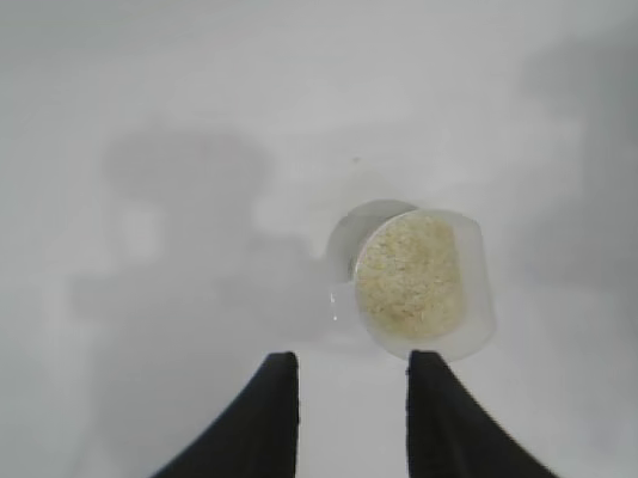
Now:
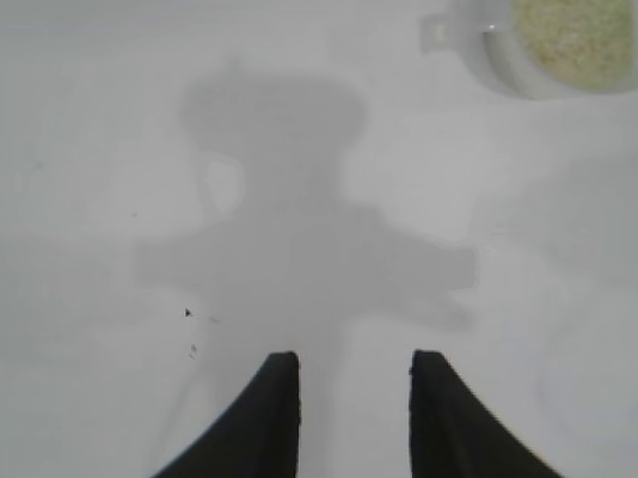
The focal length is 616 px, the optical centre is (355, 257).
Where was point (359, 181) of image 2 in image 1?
hidden
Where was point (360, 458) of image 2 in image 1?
out of view
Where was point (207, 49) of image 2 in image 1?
[102, 308]
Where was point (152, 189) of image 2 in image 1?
[56, 437]
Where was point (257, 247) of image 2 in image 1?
out of view
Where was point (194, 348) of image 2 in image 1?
out of view
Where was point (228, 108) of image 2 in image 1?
[126, 357]
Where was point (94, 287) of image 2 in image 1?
out of view
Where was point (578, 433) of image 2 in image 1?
out of view
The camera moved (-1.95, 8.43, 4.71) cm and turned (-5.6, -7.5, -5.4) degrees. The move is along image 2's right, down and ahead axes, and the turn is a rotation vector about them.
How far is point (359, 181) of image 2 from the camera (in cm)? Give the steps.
Match in image 1: hidden, so can't triangulate
Estimated depth ≈ 30.8 cm
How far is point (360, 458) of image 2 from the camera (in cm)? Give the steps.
Match in image 1: out of view, so can't triangulate
Estimated depth ≈ 33.3 cm
